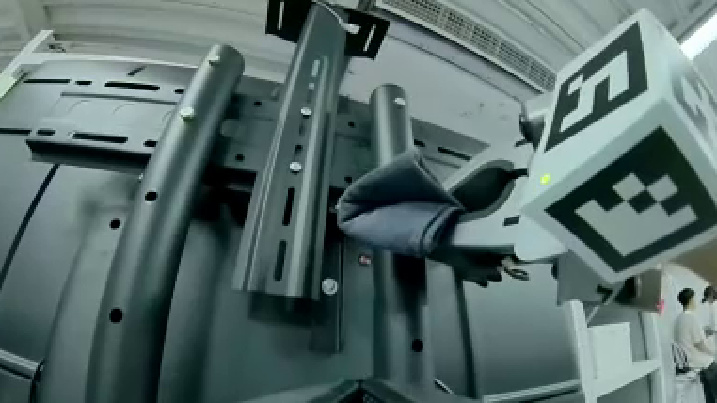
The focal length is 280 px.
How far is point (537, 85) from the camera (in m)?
1.369
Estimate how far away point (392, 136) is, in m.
0.296
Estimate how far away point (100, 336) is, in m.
0.142
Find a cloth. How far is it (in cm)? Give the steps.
Pixel: (396, 208)
Endpoints: (364, 242), (438, 181)
Apparent size = √((438 - 364)² + (242 - 181)²) = 96 px
True size ≈ 6.3 cm
Depth = focal length × true size / apparent size = 280 × 6.3 / 96 = 18.4 cm
